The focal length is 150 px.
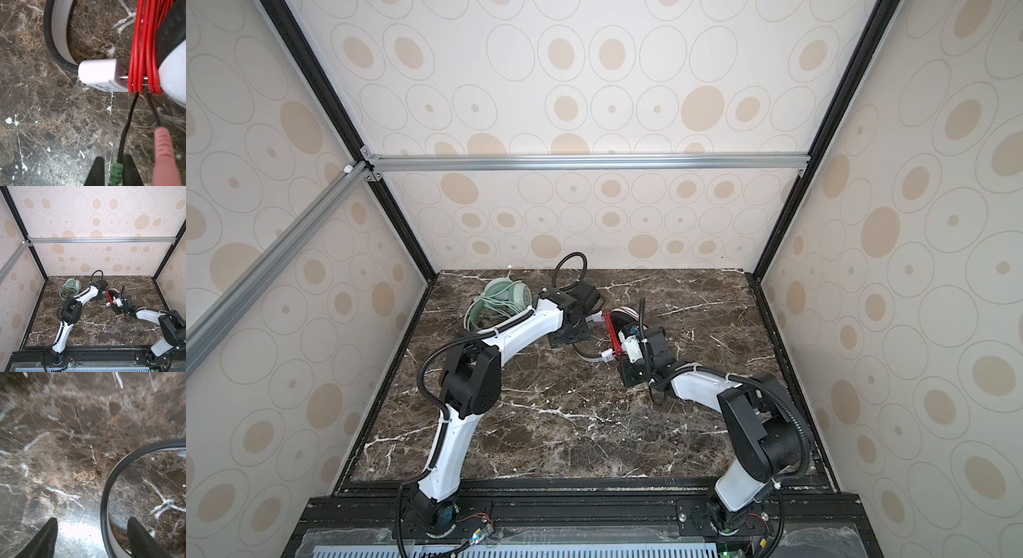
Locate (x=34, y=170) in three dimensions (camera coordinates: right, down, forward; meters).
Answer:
(-0.061, 0.077, 0.176)

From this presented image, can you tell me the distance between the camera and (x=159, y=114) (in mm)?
133

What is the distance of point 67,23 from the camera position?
18.7 centimetres

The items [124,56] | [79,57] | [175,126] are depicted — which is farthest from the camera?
[79,57]

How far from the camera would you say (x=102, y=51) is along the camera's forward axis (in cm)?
16.7

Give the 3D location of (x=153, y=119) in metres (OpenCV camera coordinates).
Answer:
(0.057, 0.023, 0.134)

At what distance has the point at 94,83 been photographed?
4.50 inches

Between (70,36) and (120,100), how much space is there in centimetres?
10.2

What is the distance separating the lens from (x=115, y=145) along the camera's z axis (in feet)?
0.476

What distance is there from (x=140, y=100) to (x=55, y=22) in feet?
0.410

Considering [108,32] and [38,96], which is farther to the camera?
[38,96]

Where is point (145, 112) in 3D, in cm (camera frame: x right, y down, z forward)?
(5.1, 1.7, 13.8)

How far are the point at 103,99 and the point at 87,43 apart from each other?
6.9 centimetres

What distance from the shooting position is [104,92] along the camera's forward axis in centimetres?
15.7

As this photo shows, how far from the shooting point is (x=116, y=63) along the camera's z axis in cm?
10.4

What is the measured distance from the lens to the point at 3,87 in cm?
21.6

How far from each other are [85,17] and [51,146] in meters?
0.149

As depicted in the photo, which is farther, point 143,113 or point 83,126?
point 83,126

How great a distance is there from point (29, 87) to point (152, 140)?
156 millimetres

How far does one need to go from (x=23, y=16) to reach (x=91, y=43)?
0.125 metres

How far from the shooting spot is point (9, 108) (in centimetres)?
20.5

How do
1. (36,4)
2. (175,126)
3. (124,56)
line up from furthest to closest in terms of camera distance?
(36,4), (124,56), (175,126)

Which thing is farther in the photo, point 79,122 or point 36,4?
point 36,4
